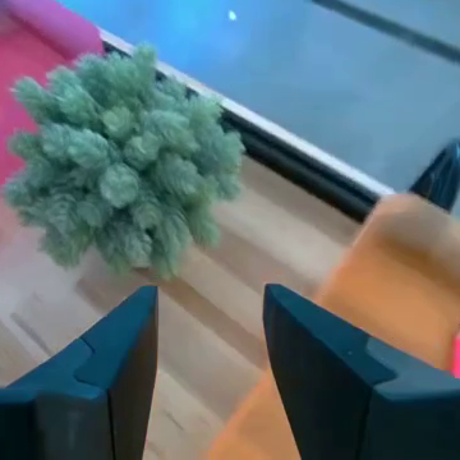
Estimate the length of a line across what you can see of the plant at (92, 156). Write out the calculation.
True size ≈ 14.9 cm
Opposite edges: (9, 149), (239, 169)
Size in pixels = √((239 − 9)² + (169 − 149)²) = 231 px
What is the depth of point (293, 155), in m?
0.352
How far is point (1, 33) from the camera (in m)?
0.465
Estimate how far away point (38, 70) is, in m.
0.436
